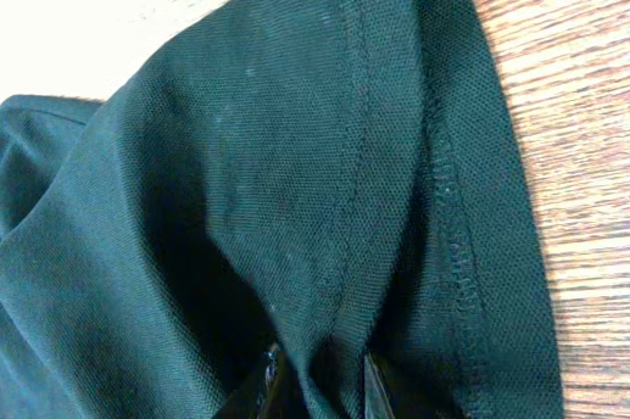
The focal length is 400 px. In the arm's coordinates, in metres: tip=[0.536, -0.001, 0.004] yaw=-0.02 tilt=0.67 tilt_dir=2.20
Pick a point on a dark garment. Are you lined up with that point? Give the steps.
Dark garment: pixel (278, 201)
Spot straight below the gripper: (343, 356)
Error right in the picture ≈ -0.019 m
Error up in the picture ≈ 0.040 m
Picture right, in the arm's axes = (cos(yaw), sin(yaw)) = (cos(-0.02), sin(-0.02)) = (1.000, -0.020)
Picture up, in the arm's axes = (-sin(yaw), cos(yaw)) = (0.020, 1.000)
Move = error right × picture right + error up × picture up = -0.019 × (1.000, -0.020) + 0.040 × (0.020, 1.000) = (-0.018, 0.040) m
Target = tip + move = (0.536, -0.001) + (-0.018, 0.040) = (0.518, 0.039) m
Distance to move = √((-0.018)² + 0.040²) = 0.044 m
Lined up (within 0.02 m)? 0.044 ≥ 0.02, so no
